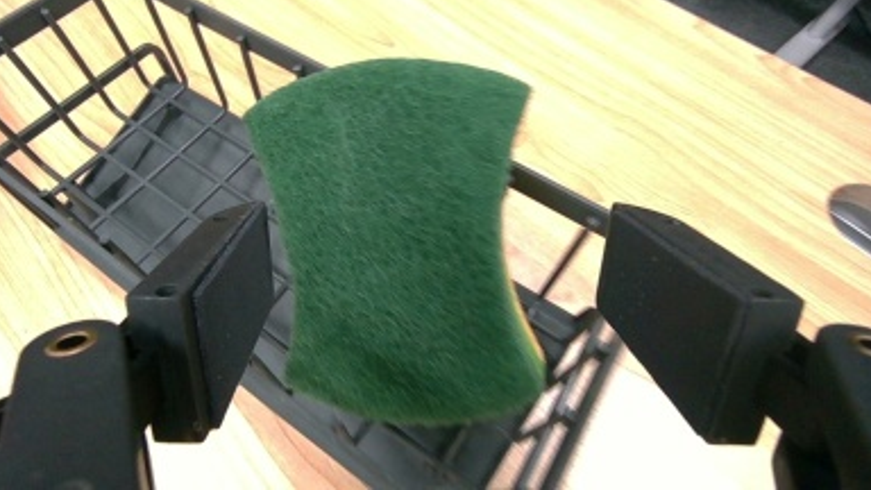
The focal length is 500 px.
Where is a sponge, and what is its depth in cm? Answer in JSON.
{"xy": [382, 134], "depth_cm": 12.4}
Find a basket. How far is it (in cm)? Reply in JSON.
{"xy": [85, 71], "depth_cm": 20.6}
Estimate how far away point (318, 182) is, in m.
0.13
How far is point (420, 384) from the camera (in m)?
0.14
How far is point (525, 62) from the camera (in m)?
0.31
